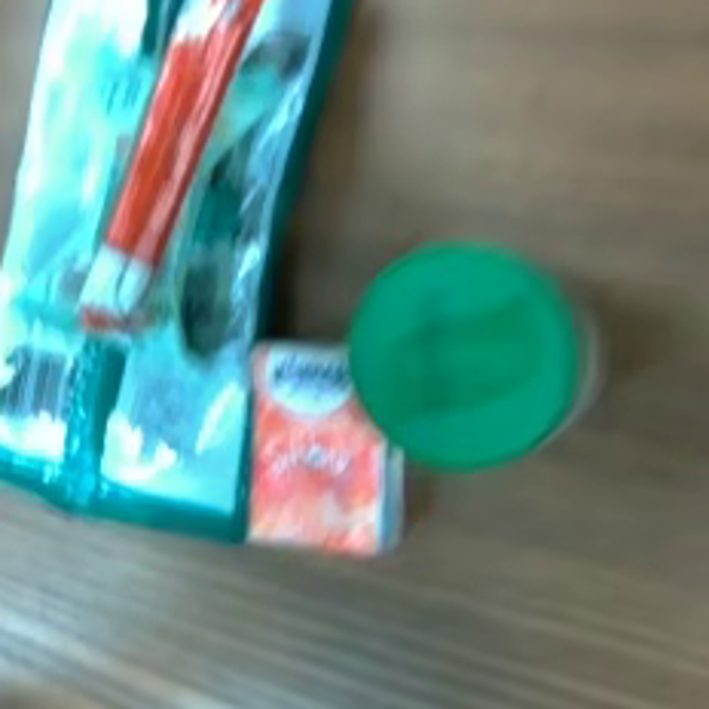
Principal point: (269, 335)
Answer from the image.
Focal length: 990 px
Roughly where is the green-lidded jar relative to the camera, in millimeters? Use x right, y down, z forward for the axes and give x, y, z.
[59, 6, 278]
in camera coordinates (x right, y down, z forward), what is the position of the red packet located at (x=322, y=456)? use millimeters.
[20, 43, 358]
